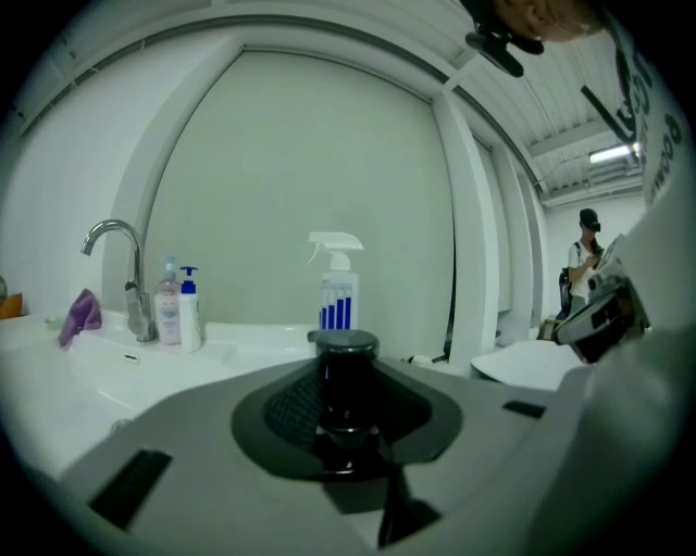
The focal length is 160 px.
Please give distance of the surface at (x=387, y=279) from the surface at (x=444, y=323). (Unit: centimeters) Tell me briefly.
Answer: Roughly 51.9cm in a straight line.
Measure how far the surface at (x=250, y=351) and the surface at (x=324, y=244) are from each other. (Unit: centimeters) Tell me briefly.
Answer: approx 27.8cm
Next, the distance between the surface at (x=321, y=266) and the surface at (x=460, y=303). (Unit: centimeters) Tell me briefly.
Answer: approx 85.7cm
Given the surface at (x=324, y=244) and the surface at (x=387, y=279), return the one closer to the camera. Answer in a sentence.
Answer: The closer one is the surface at (x=324, y=244).
